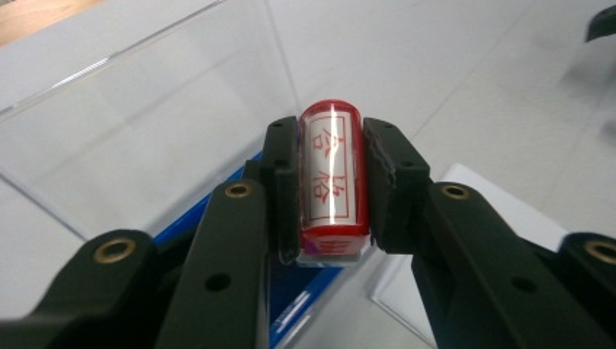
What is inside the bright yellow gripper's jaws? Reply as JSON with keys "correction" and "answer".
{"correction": "The gripper is black, not yellow", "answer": "a small red cylindrical object with a white label"}

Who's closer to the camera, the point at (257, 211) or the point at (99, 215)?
the point at (257, 211)

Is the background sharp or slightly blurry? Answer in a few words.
Slightly blurry

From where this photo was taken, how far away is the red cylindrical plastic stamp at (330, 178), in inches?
about 4.0 in

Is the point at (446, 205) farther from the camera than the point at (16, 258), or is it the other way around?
the point at (16, 258)

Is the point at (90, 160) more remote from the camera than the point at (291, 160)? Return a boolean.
true

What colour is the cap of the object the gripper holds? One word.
Red

